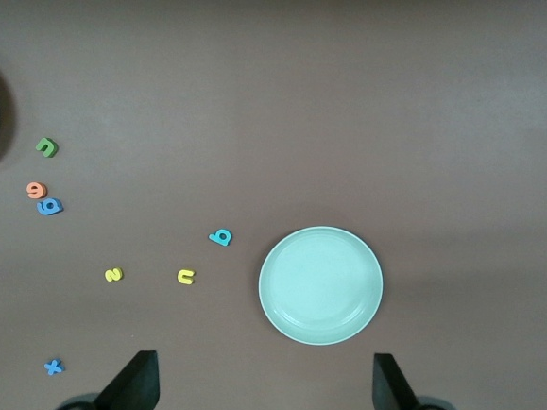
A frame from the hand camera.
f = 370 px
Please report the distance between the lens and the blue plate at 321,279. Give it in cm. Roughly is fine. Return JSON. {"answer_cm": 60}
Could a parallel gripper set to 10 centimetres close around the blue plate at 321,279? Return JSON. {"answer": false}
